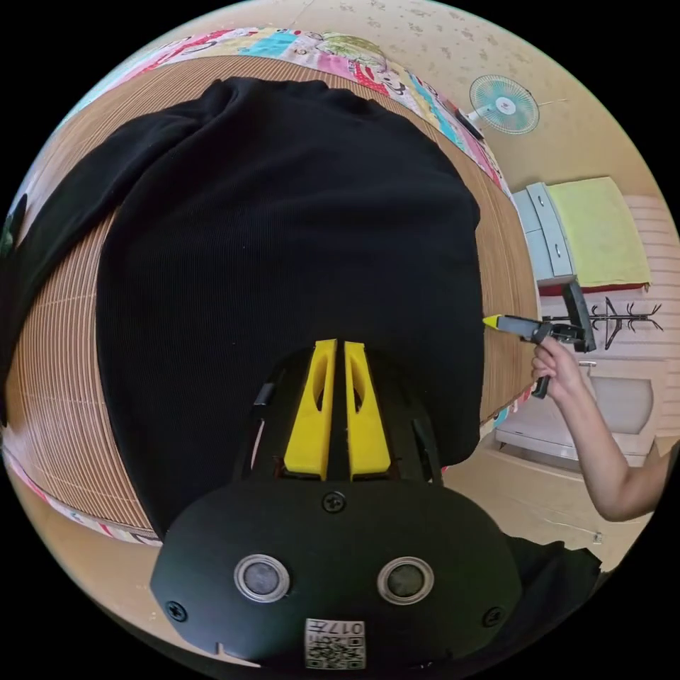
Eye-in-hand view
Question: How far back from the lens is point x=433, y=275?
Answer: Approximately 27.4 cm.

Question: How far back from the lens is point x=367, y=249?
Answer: Approximately 23.7 cm.

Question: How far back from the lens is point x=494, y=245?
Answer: Approximately 45.1 cm.

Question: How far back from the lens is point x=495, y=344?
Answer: Approximately 42.5 cm.

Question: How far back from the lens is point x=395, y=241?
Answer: Approximately 25.4 cm.

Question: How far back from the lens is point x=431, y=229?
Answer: Approximately 27.2 cm.

